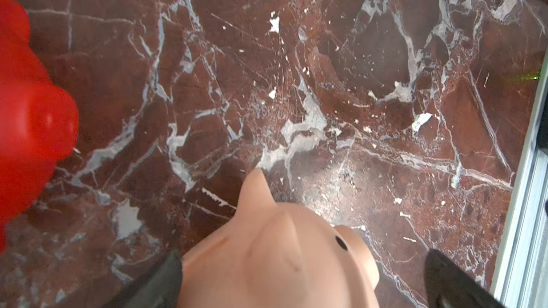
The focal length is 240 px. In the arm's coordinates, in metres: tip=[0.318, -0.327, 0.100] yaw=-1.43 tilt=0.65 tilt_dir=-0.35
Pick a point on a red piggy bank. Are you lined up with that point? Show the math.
Red piggy bank: pixel (16, 116)
Spot straight below the gripper: (260, 211)
Error right in the picture ~ -0.097 m
Error up in the picture ~ 0.052 m
Picture right, in the arm's axes = (cos(yaw), sin(yaw)) = (cos(-1.43), sin(-1.43)) = (0.140, -0.990)
Picture up, in the arm's axes = (-sin(yaw), cos(yaw)) = (0.990, 0.140)
Move = error right * picture right + error up * picture up = -0.097 * (0.140, -0.990) + 0.052 * (0.990, 0.140) = (0.038, 0.103) m
Target = tip + move = (0.318, -0.327) + (0.038, 0.103) = (0.356, -0.224) m
Distance to move = sqrt(0.038**2 + 0.103**2) = 0.110 m
Lined up (within 0.02 m)? 0.110 >= 0.02, so no
